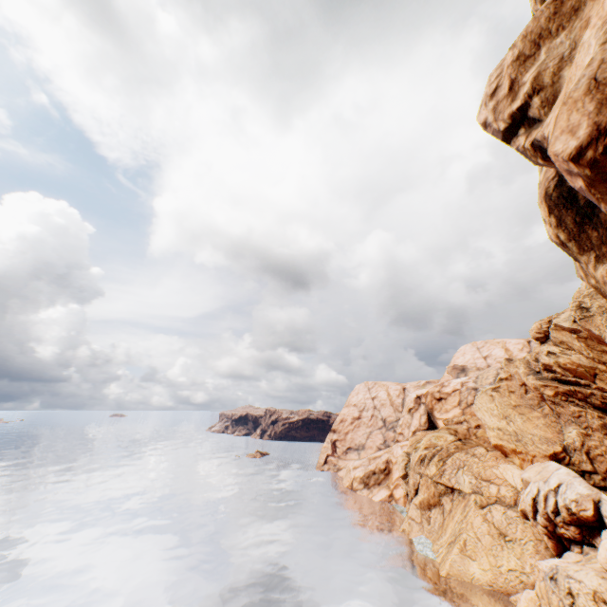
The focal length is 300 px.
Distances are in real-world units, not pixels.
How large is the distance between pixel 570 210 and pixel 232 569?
167 feet

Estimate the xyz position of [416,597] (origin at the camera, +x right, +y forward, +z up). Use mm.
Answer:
(12779, 34219, -33203)

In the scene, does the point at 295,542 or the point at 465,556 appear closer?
the point at 465,556

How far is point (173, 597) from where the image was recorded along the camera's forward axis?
33.7 m

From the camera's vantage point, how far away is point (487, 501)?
44.6 metres

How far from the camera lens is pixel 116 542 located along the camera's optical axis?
151 ft

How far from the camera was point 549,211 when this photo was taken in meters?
8.95

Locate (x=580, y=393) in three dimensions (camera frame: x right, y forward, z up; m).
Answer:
(32.56, 35.62, -10.52)

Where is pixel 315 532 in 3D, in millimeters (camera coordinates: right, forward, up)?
(1970, 50438, -38065)

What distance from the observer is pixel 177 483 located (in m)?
77.3

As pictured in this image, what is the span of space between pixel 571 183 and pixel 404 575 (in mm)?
50301

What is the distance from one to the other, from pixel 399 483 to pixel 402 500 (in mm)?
3724

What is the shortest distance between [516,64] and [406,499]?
7553 centimetres

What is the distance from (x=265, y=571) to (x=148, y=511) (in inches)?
1253

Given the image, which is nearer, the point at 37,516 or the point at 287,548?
the point at 287,548

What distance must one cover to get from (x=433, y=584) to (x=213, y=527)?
34.6 m

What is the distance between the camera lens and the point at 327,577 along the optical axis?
37.9m

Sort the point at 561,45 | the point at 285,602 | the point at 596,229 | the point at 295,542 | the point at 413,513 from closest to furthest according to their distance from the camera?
the point at 561,45
the point at 596,229
the point at 285,602
the point at 295,542
the point at 413,513

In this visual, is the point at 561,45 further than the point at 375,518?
No

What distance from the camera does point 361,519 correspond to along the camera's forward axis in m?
56.3

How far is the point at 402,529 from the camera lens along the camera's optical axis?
167ft

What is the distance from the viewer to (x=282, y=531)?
166 ft

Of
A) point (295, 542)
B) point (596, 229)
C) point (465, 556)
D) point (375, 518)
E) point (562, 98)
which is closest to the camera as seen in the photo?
point (562, 98)
